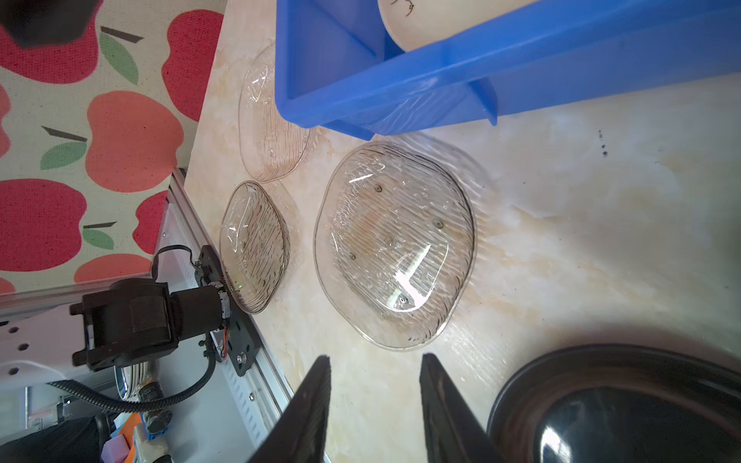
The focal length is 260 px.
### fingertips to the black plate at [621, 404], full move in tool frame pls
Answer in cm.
right: 12.9; down: 5.2; forward: 1.7

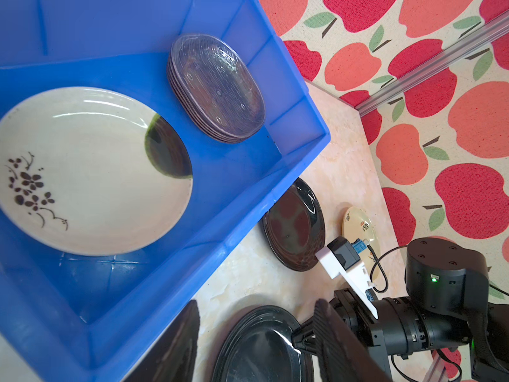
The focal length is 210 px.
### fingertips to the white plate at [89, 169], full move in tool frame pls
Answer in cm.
left: 15.4; up: 1.3; forward: 12.5

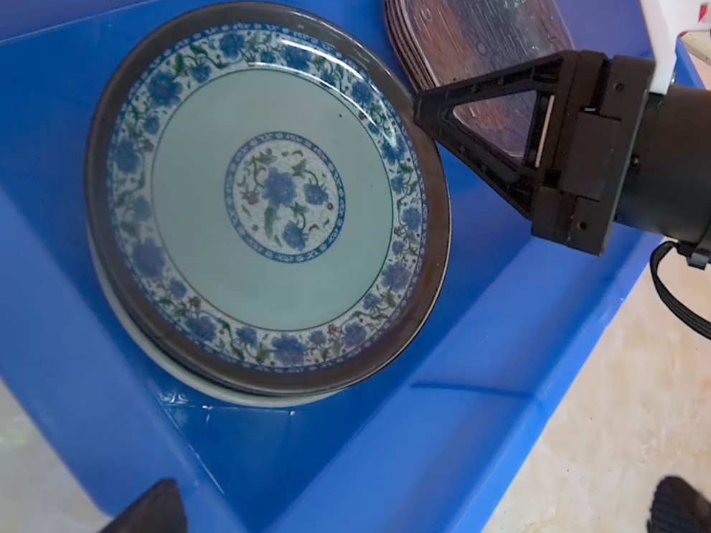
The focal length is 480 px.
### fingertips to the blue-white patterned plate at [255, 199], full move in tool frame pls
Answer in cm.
left: 6.7; up: 0.6; forward: 12.6

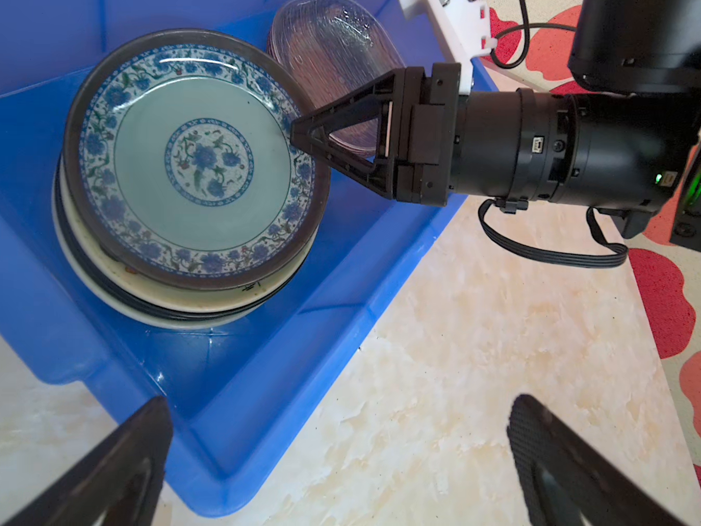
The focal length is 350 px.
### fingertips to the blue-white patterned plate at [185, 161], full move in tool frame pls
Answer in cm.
left: 9.5; up: 1.7; forward: 14.7

